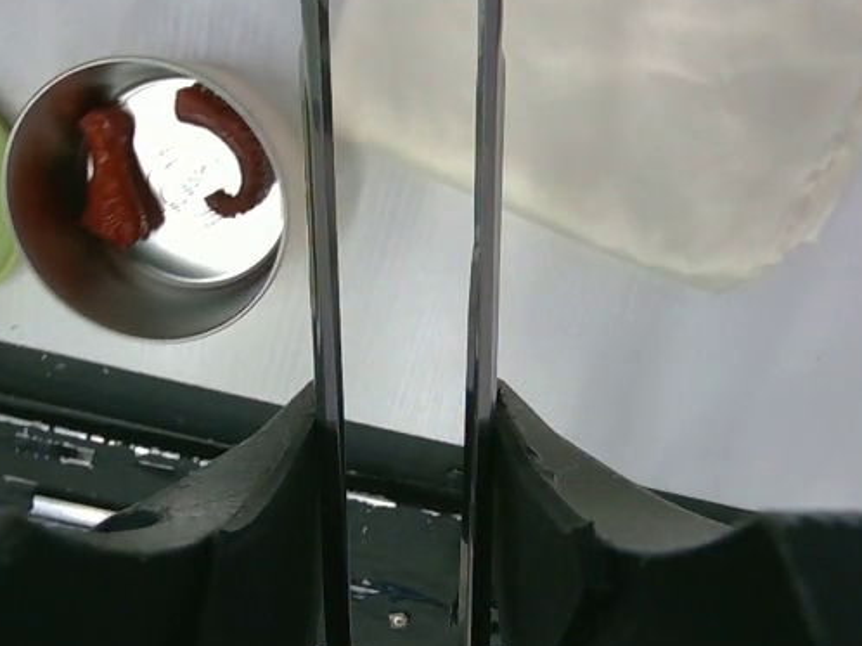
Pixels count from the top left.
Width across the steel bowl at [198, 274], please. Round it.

5 inches

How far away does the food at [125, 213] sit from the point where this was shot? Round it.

12 inches

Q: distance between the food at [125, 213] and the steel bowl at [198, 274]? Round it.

2 inches

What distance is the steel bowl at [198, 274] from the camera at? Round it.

13 inches

